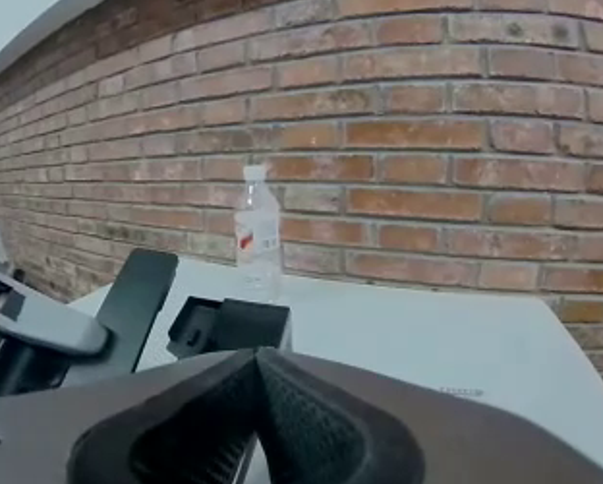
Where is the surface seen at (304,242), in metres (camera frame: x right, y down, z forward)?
(0.006, 0.002, 0.577)

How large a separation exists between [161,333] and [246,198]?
23.7cm

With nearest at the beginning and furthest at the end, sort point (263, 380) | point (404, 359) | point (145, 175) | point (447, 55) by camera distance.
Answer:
point (263, 380) → point (404, 359) → point (447, 55) → point (145, 175)

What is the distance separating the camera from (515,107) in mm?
401

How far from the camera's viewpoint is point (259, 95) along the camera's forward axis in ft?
1.690

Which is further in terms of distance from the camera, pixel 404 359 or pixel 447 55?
pixel 447 55

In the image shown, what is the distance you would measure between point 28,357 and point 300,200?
18.80 inches

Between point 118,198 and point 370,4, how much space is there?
76.0 cm

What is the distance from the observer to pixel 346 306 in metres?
0.489

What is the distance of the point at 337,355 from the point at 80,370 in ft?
0.944

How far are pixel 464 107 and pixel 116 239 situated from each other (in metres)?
0.899

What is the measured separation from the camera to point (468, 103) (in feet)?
1.384

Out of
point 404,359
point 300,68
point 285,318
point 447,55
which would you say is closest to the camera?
point 285,318

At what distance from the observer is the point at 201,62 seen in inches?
20.72

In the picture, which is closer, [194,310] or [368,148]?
[194,310]

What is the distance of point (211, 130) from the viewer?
566 mm

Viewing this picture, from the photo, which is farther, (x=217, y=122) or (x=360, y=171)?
(x=217, y=122)

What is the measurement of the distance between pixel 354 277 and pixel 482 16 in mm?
511

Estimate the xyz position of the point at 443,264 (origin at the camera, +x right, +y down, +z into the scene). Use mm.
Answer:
(253, 42, 509)

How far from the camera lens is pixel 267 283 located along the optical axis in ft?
1.461

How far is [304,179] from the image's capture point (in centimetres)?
53.9

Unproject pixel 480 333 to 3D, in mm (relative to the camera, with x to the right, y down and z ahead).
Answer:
(256, 133, 392)

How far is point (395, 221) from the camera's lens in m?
0.513
